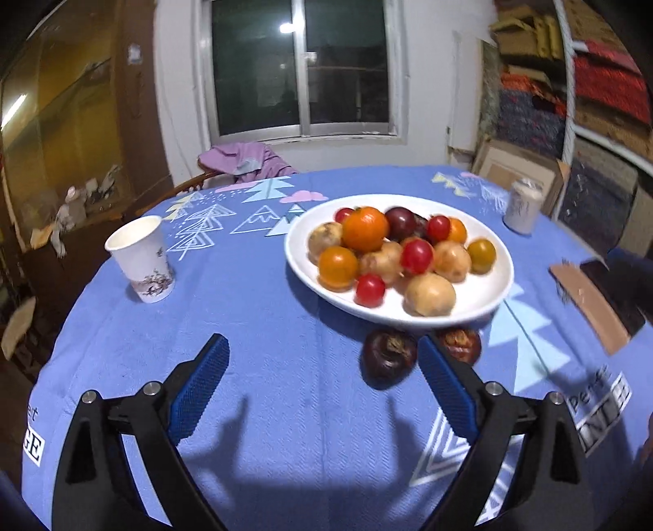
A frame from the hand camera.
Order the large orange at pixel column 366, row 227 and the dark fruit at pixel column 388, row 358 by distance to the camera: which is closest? The closer one is the dark fruit.
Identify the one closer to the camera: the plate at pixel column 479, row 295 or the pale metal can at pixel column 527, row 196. The plate.
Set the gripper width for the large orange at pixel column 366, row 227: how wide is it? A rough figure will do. That'd be about 4 cm.
